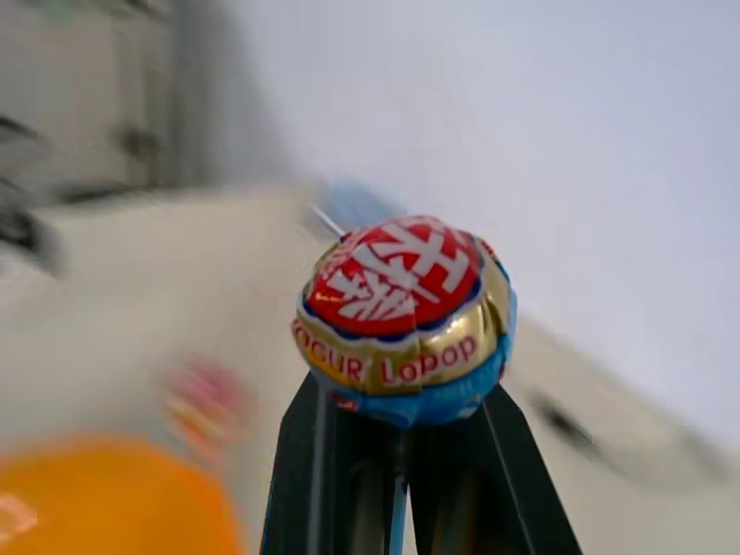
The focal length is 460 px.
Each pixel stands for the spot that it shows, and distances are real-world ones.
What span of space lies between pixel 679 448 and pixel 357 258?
1.891ft

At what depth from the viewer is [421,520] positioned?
0.221 feet

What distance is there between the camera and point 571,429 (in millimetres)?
482

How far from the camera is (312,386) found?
69 millimetres

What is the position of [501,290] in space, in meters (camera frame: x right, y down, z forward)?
(0.019, 0.002, 0.063)

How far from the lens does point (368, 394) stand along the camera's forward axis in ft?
0.193

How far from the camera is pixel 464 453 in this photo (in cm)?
6.0

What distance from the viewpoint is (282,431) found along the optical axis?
0.066 m

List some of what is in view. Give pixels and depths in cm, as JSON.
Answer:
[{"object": "blue-multicolour lollipop", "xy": [402, 318], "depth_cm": 5.7}]

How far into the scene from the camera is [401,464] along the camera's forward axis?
0.068m

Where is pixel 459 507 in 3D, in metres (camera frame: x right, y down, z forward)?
(0.013, 0.031, 0.060)

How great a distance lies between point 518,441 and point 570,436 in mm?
478

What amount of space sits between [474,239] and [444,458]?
3.2 cm

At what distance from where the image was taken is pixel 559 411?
501 millimetres
